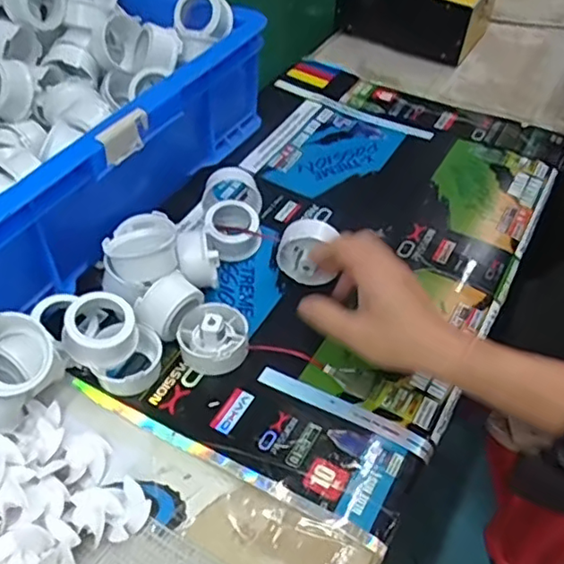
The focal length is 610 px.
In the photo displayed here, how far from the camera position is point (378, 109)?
0.733 metres

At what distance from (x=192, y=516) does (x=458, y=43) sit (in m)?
0.657

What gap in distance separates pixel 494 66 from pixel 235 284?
49.2 centimetres

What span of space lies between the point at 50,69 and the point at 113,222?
14.8 centimetres

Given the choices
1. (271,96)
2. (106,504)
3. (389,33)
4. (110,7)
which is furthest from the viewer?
(389,33)

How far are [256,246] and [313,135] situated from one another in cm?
20.0

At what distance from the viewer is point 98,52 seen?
60.1cm

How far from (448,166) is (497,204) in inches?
2.98

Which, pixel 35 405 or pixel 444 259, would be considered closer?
pixel 35 405

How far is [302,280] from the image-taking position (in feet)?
1.734

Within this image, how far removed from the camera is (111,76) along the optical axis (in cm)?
60.8

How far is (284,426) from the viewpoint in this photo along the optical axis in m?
0.436

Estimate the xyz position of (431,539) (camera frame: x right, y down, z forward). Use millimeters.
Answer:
(268, 459, 1061)

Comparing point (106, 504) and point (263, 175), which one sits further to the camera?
point (263, 175)

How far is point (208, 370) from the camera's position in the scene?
1.540 feet

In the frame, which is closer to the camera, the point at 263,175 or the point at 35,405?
the point at 35,405

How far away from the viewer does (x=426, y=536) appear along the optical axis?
1061 mm

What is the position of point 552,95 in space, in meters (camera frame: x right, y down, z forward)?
(0.330, -0.227, 0.749)

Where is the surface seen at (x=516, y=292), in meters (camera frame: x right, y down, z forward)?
(0.305, 0.014, 0.789)

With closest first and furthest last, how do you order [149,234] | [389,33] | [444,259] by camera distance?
1. [149,234]
2. [444,259]
3. [389,33]

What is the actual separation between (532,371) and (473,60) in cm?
54.8

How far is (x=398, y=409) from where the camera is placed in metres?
0.444

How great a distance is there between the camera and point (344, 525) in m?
0.381
